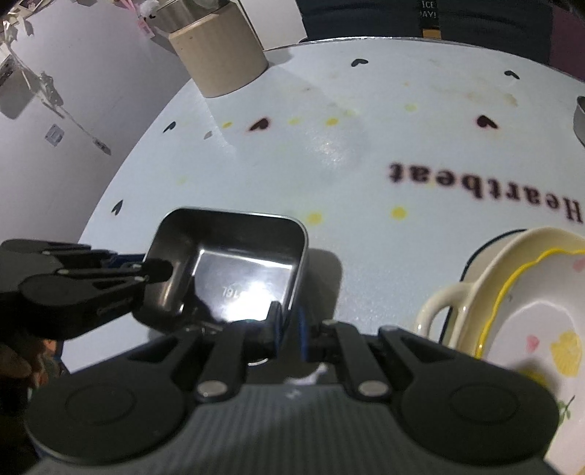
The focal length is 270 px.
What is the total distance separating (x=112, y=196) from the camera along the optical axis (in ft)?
1.432

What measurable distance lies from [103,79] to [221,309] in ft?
3.229

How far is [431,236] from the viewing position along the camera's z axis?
0.221 metres

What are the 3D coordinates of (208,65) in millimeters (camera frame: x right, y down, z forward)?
(-142, -305, 351)

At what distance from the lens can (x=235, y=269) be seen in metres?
0.217

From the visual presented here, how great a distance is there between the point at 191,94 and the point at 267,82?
21.5 centimetres

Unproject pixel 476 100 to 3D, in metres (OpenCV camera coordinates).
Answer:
(0.246, -0.207, 0.267)

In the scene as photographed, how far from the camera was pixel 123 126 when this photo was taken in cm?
77.2

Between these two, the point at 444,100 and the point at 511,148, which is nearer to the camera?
the point at 511,148

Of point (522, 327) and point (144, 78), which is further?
point (144, 78)

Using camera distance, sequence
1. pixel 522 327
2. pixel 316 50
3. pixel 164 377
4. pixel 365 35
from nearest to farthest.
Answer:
pixel 164 377 < pixel 522 327 < pixel 316 50 < pixel 365 35

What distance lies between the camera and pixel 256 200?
0.989ft

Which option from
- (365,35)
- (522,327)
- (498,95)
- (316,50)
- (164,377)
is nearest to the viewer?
(164,377)

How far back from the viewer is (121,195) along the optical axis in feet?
1.385

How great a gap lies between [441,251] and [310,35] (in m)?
0.805

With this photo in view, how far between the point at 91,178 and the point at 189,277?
863 millimetres

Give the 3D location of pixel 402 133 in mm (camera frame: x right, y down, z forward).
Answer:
(124, -138, 278)

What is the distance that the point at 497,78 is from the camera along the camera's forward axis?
272mm

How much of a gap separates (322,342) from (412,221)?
0.602 feet

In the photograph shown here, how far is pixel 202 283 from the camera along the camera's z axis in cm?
22.0

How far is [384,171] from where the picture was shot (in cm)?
26.5

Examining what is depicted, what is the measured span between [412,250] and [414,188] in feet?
0.220

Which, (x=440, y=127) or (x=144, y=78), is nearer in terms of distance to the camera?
(x=440, y=127)
